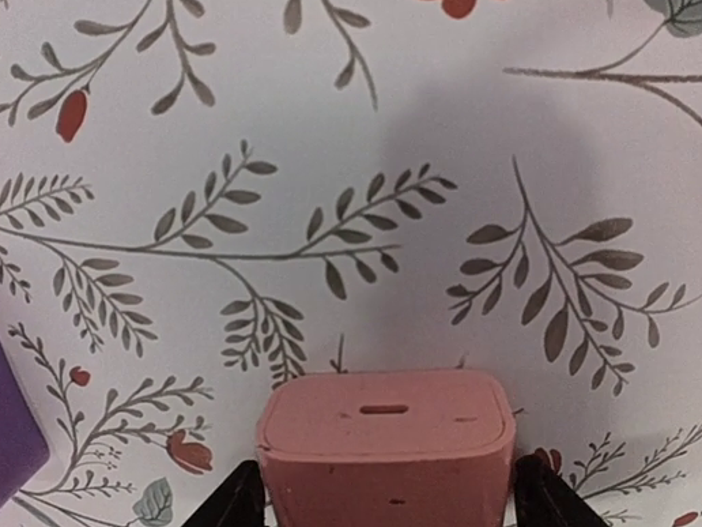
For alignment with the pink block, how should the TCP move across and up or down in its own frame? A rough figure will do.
Approximately 0 centimeters left and 3 centimeters up.

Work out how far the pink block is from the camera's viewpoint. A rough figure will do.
It's 7 centimeters away.

